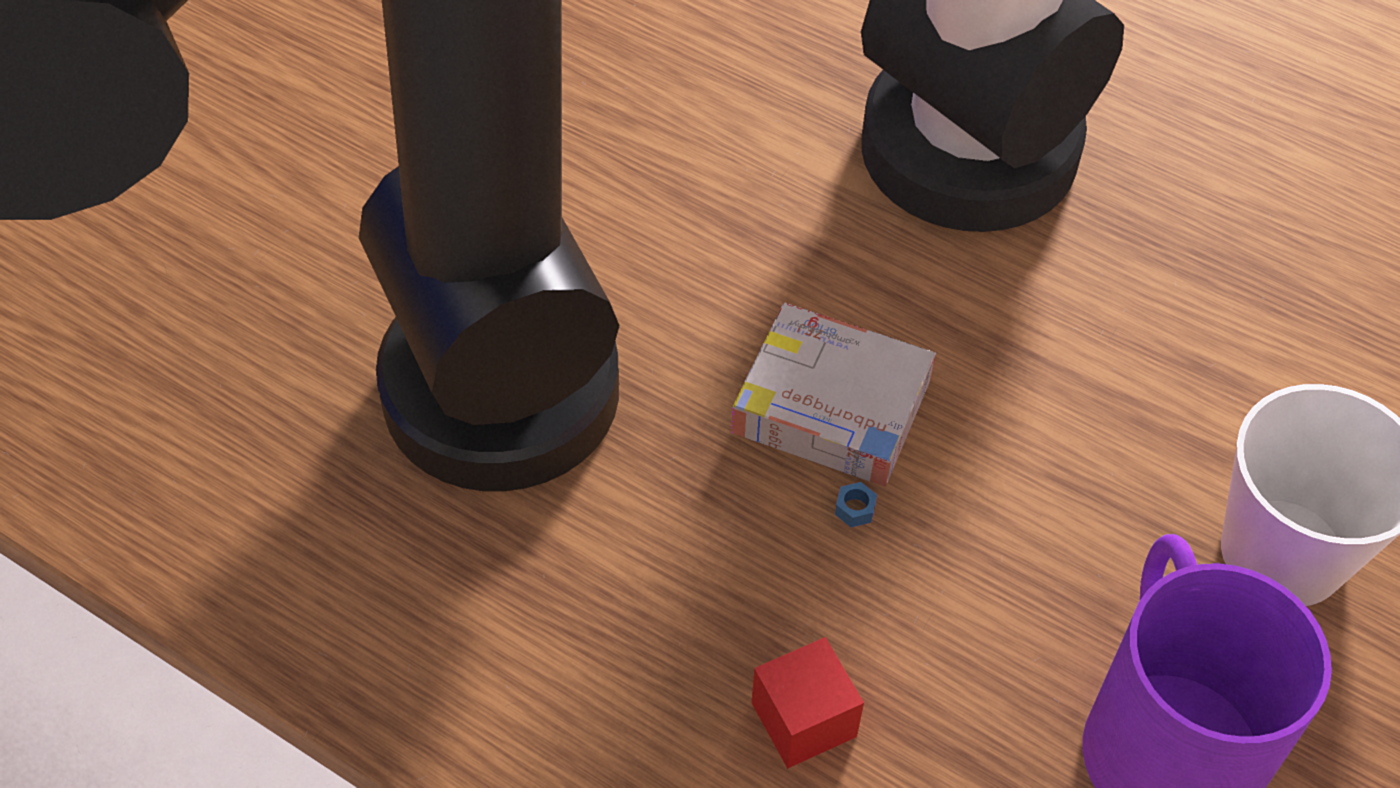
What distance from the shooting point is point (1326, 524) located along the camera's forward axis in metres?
0.94

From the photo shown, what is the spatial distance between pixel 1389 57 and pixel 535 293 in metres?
0.61

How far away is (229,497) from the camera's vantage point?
939 mm

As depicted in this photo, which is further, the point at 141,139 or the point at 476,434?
the point at 476,434

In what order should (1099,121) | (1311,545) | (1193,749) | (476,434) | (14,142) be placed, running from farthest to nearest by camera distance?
(1099,121) > (476,434) > (1311,545) > (1193,749) > (14,142)

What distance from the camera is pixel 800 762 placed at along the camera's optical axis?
2.819 ft

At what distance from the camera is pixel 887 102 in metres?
1.06

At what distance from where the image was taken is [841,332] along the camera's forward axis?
3.196 ft

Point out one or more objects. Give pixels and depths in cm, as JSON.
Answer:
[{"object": "cup", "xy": [1314, 484], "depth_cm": 92.8}, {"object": "block", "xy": [806, 702], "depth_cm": 83.7}]

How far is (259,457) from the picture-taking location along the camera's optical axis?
954 mm

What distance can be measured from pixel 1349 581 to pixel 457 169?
49.4 centimetres

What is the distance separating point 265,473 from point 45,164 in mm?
354

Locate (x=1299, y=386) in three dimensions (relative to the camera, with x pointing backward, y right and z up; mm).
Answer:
(-885, 292, 4)

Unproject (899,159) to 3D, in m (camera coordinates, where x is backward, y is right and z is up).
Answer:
(-1.034, 0.113, 0.133)

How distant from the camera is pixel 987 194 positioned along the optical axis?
102.2 cm

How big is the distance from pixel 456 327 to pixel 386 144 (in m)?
0.28

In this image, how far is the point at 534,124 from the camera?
774 mm

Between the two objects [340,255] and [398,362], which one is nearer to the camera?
[398,362]
